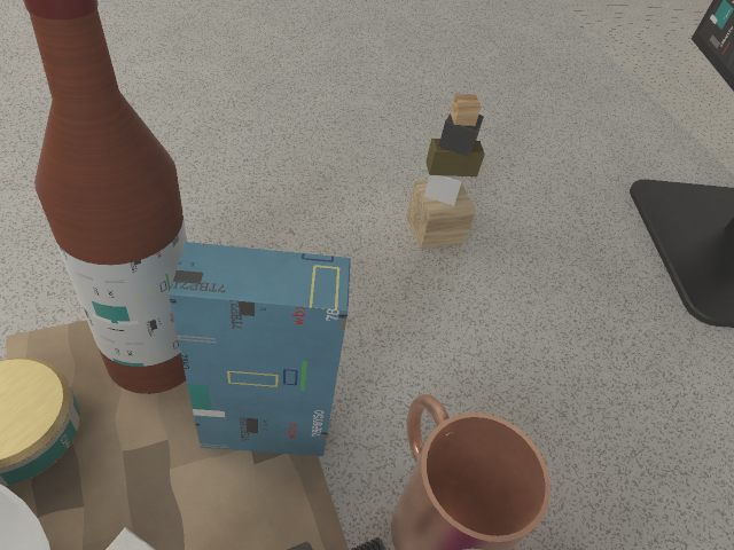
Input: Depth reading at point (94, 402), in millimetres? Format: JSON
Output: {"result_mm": 435}
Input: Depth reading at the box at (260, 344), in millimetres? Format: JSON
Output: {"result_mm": 320}
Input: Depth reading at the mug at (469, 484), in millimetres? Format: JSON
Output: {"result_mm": 415}
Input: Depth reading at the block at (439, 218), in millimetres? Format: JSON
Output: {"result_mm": 562}
